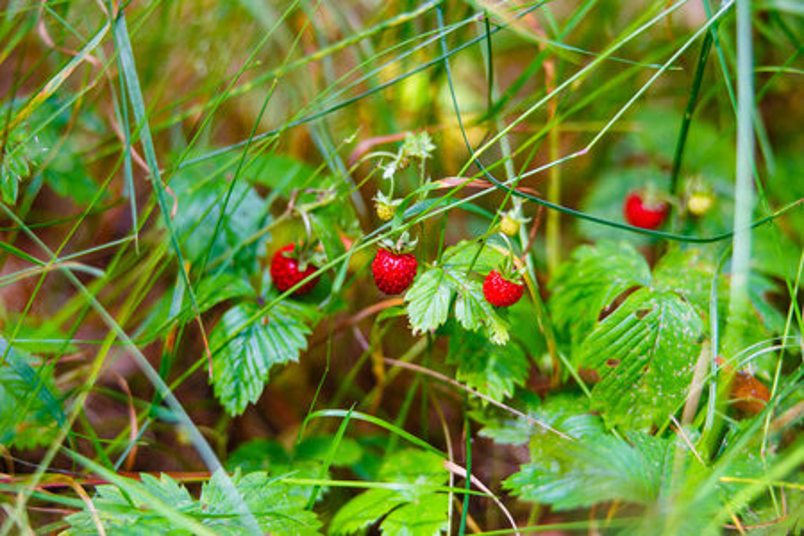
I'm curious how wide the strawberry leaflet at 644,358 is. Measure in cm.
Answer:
2.9 cm wide.
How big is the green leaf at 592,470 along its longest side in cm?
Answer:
It's about 4.0 cm long.
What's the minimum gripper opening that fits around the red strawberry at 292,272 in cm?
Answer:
Just about 1.2 cm.
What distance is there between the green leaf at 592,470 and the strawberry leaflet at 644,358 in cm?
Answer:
Somewhere around 4.1 cm.
